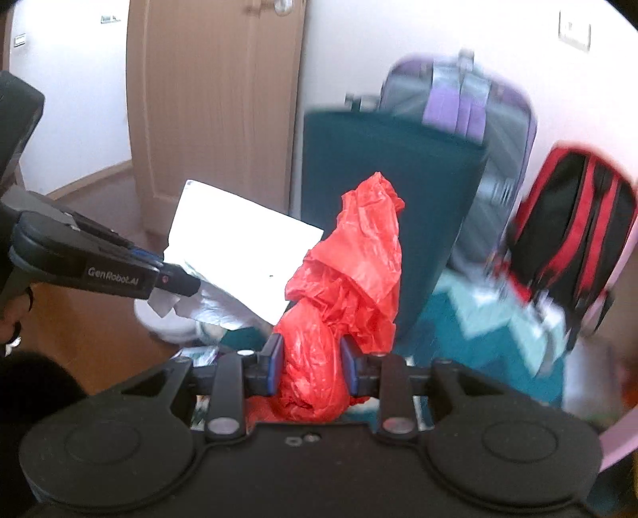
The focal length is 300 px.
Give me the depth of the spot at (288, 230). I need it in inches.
approximately 8.7 inches
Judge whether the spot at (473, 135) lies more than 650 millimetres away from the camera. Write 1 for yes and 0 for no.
0
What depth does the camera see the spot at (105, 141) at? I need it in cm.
approximately 175.0 centimetres
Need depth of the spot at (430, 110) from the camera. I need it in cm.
approximately 42.3 centimetres
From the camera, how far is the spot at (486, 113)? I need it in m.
approximately 0.388 metres
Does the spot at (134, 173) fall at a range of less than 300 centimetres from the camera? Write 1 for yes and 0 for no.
1
